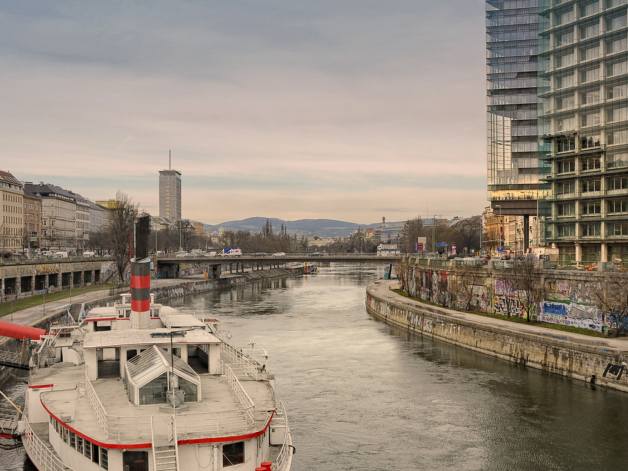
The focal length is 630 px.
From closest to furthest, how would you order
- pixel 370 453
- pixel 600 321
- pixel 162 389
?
pixel 162 389
pixel 370 453
pixel 600 321

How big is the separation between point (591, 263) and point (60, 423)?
4707 cm

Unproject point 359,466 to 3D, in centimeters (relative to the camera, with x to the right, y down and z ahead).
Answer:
(203, 1018, 2712)

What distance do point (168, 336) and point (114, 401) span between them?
376 cm

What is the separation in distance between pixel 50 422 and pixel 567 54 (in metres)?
71.8

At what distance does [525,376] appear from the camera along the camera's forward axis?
44.1 m

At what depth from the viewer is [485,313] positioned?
64.2 metres

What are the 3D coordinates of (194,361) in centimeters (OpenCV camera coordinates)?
(-521, 561, 2812)

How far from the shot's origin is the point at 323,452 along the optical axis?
1141 inches

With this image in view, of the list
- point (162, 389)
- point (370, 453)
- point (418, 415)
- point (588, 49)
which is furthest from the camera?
point (588, 49)

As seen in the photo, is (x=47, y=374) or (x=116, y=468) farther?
(x=47, y=374)

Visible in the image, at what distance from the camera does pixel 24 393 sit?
1621 inches

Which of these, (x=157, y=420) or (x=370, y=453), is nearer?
(x=157, y=420)

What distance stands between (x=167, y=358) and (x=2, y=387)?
1073 inches

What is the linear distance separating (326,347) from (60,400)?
112ft

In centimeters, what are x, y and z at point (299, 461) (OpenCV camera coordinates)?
(-61, 1019, 2798)

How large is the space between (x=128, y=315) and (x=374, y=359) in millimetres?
22172

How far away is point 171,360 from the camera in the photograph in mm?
22800

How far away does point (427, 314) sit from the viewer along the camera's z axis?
65.1m

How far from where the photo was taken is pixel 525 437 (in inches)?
1200

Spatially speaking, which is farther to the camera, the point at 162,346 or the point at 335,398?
the point at 335,398

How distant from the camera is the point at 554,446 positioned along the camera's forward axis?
29.2 metres

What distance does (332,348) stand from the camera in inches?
2239
